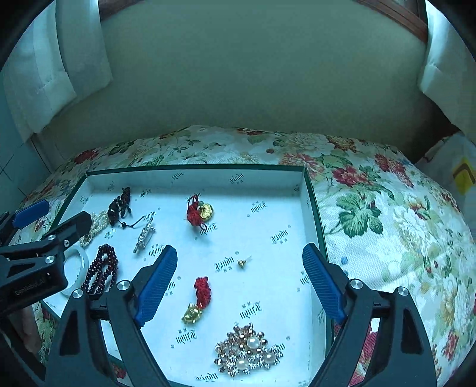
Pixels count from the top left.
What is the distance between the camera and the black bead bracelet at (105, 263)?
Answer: 0.154 metres
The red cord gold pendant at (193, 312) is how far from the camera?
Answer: 0.124 metres
